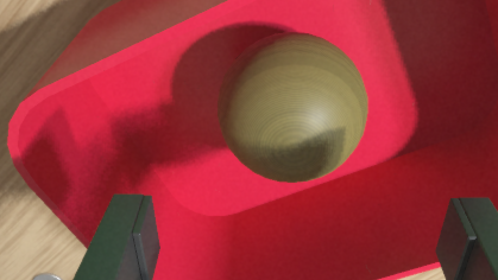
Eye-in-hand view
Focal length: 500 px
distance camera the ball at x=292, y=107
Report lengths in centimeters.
That's 19.1cm.
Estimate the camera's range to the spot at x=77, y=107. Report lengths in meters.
That's 0.239m.
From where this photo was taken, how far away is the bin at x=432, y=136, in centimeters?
It's roughly 26.9cm from the lens.
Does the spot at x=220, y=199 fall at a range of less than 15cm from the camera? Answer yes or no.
no
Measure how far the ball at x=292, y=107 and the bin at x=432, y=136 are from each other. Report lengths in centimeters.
Straight line: 11.4cm.
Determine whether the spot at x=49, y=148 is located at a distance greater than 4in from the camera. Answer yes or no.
yes
